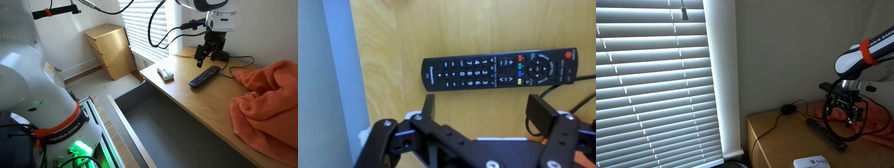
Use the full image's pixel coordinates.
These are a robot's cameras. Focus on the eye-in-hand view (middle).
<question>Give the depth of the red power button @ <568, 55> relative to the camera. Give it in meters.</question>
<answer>It's 0.230 m away.</answer>
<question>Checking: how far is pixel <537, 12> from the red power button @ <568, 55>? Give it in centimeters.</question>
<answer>About 7.4 cm, straight-line.</answer>
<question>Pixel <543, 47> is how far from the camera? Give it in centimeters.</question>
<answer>It's about 25.6 cm away.</answer>
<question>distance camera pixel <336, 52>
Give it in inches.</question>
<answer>Somewhere near 22.0 in.</answer>
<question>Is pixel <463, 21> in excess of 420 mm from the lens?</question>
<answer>No.</answer>
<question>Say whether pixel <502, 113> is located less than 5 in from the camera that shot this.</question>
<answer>No.</answer>
